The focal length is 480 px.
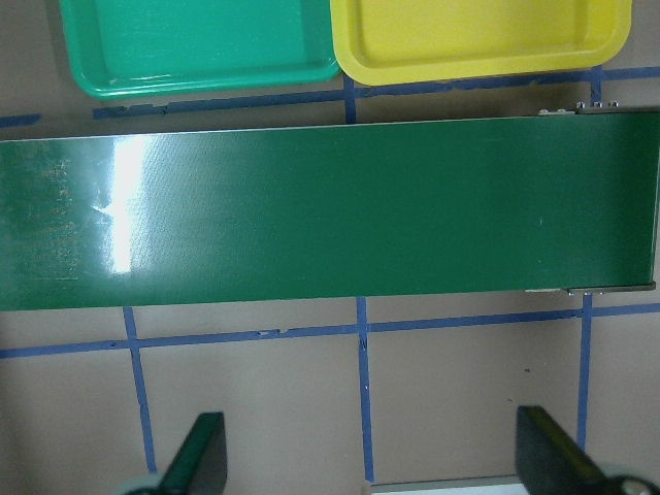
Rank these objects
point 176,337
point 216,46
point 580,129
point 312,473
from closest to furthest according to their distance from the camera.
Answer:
point 580,129 < point 216,46 < point 176,337 < point 312,473

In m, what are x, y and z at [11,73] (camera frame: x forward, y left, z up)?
(0.455, 0.306, 0.166)

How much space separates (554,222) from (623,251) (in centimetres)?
6.8

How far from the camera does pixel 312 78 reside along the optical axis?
432 mm

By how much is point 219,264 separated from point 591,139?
334mm

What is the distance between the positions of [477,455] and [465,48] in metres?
0.435

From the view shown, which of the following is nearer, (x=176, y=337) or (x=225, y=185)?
(x=225, y=185)

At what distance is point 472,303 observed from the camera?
0.505m

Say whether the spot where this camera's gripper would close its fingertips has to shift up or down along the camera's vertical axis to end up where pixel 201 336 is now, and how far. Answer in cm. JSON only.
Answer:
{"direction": "down", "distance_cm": 3.8}

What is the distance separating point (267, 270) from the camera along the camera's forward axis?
423 millimetres

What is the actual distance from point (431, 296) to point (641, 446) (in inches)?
12.10

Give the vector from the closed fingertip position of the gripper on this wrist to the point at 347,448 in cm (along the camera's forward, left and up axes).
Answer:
(38.3, -0.5, -16.9)

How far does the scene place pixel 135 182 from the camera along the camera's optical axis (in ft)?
1.343

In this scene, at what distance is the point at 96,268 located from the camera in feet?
1.392

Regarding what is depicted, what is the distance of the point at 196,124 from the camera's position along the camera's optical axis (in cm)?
46.5

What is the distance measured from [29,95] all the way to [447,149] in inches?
15.63

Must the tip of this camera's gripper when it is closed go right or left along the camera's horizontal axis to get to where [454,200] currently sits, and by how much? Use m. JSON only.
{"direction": "right", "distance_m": 0.093}

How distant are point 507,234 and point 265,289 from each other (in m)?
0.217

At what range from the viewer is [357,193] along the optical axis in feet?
1.344

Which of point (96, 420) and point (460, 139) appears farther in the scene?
point (96, 420)

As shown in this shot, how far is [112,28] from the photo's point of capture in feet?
1.462

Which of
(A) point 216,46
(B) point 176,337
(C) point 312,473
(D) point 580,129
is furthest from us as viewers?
(C) point 312,473

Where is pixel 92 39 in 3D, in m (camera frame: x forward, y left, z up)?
(0.441, 0.221, 0.192)

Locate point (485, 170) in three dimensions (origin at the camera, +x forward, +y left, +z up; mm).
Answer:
(405, -129, 65)

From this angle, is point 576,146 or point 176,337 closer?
point 576,146

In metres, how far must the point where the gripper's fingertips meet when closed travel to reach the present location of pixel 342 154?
0.278

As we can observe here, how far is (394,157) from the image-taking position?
1.324 ft
